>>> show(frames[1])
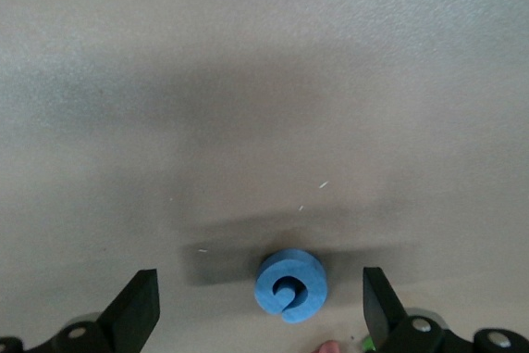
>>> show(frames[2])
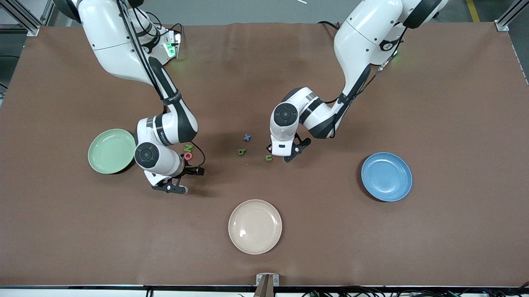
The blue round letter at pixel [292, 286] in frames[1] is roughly 3.2 cm across.
